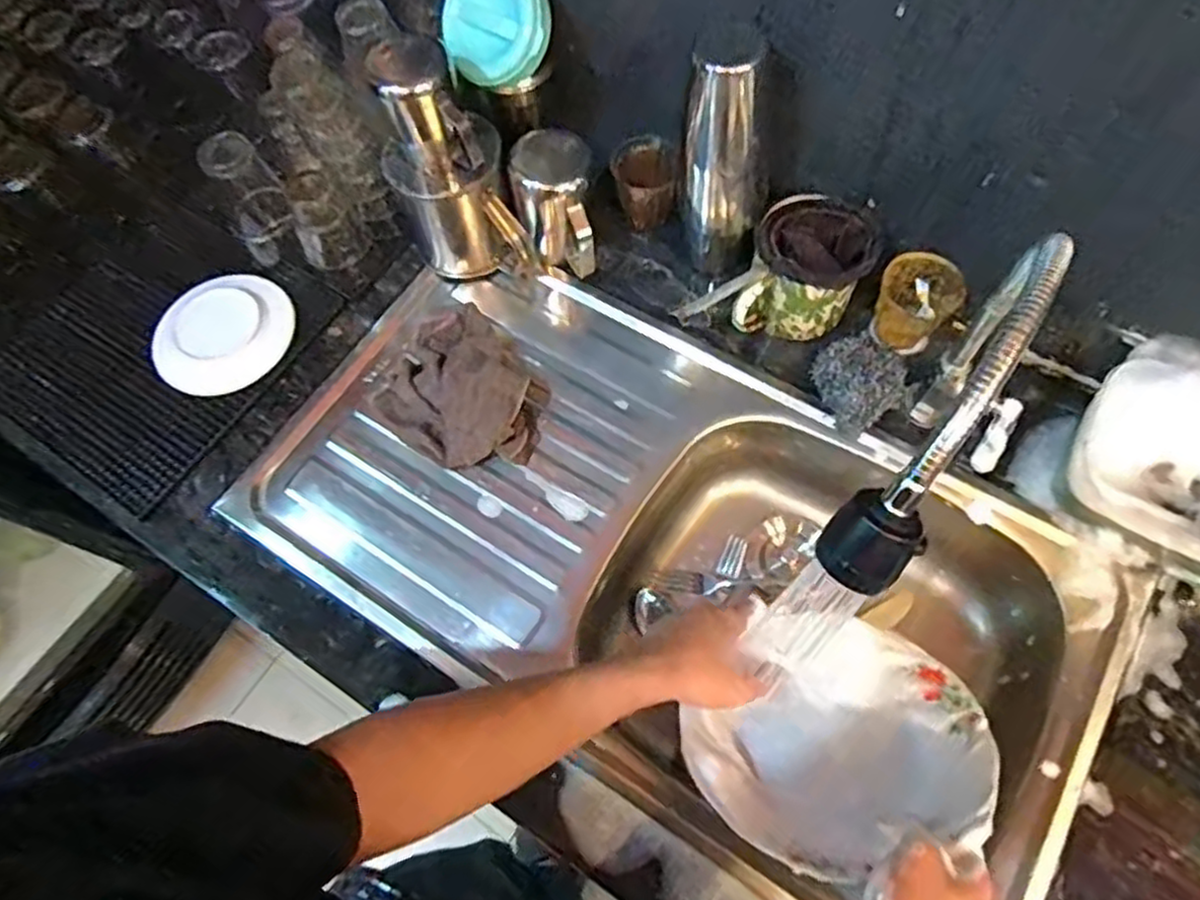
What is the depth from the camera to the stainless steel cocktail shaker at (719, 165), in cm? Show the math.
Edges: (725, 23), (722, 277)
Real size across the line of sight: about 24.0 cm
Size in the image = sqrt((725 - 722)^2 + (277 - 23)^2) = 254 px
Focal length: about 720 px
Depth = focal length * real size / size in the image = 720 * 24.0 / 254 = 68.0 cm
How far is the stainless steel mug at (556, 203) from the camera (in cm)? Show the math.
Edges: (549, 127), (554, 267)
Real size across the line of sight: about 14.4 cm
Size in the image = sqrt((554 - 549)^2 + (267 - 127)^2) = 140 px
Depth = focal length * real size / size in the image = 720 * 14.4 / 140 = 74.1 cm
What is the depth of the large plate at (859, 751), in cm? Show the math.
Edges: (681, 751), (998, 751)
Real size across the line of sight: about 22.5 cm
Size in the image = 998 - 681 = 317 px
Depth = focal length * real size / size in the image = 720 * 22.5 / 317 = 51.1 cm
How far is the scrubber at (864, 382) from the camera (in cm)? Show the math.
Edges: (823, 406), (899, 354)
Real size across the line of sight: about 8.7 cm
Size in the image = sqrt((899 - 823)^2 + (406 - 354)^2) = 92 px
Depth = focal length * real size / size in the image = 720 * 8.7 / 92 = 68.1 cm
